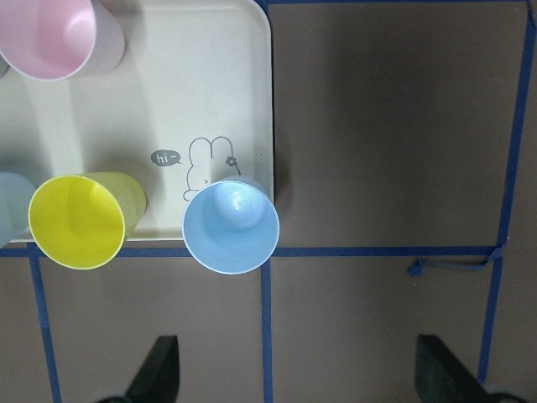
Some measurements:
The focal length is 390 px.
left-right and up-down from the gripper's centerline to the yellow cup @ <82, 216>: 19cm to the left, 2cm up
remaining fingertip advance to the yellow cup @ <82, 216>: 20cm
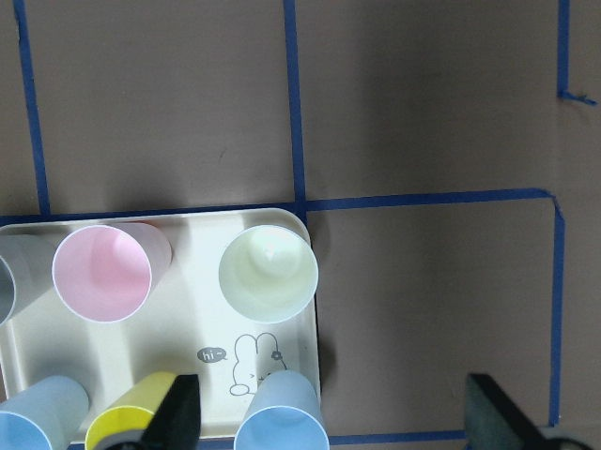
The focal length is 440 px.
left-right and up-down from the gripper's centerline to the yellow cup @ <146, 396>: 15cm to the left, 11cm down
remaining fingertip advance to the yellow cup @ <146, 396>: 20cm
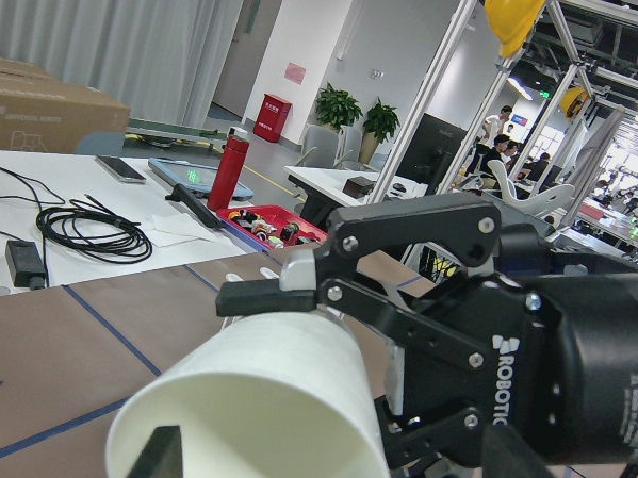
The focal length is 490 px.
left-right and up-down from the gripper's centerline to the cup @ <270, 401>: 2cm to the left, 1cm up
